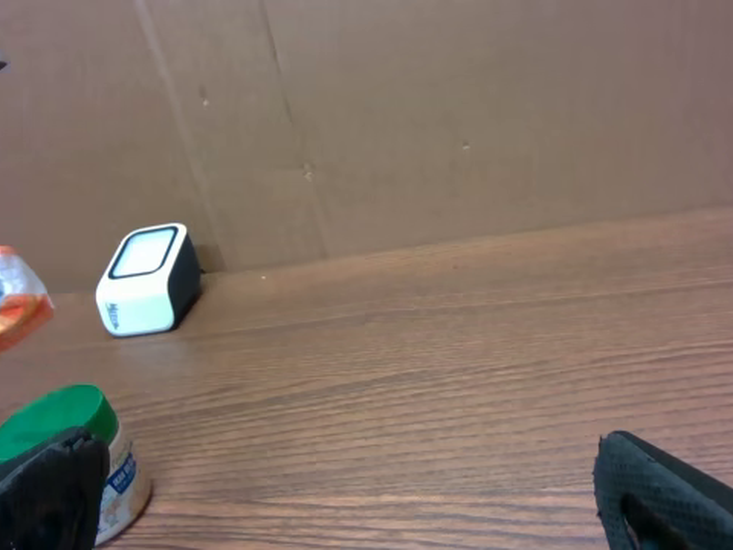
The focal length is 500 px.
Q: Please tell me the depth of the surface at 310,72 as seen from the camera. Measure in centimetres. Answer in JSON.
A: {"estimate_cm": 55.6}
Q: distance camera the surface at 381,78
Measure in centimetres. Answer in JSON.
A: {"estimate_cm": 54.9}
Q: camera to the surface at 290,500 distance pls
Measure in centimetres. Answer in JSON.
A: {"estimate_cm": 31.4}
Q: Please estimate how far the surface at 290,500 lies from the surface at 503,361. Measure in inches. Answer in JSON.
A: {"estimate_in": 7.5}
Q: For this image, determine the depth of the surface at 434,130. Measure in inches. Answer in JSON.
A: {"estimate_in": 22.3}
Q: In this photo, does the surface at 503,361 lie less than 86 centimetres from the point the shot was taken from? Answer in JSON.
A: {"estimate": true}
